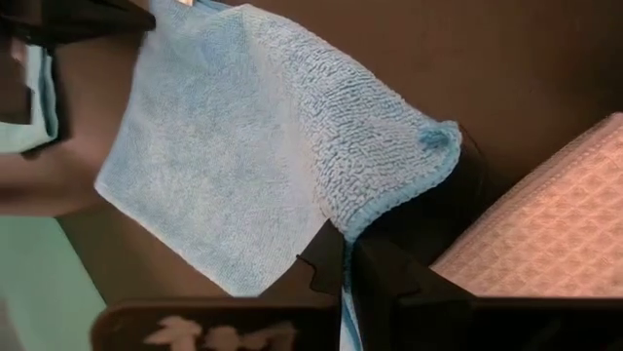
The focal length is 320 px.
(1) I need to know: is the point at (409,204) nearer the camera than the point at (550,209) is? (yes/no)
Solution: no
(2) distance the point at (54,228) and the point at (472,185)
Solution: 41.1 centimetres
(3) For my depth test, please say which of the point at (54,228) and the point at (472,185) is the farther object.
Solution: the point at (54,228)
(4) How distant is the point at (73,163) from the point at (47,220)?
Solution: 7.3 centimetres
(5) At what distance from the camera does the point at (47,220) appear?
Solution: 34.4 centimetres
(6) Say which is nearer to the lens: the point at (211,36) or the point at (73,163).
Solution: the point at (211,36)
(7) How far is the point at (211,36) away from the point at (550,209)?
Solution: 22.6 centimetres
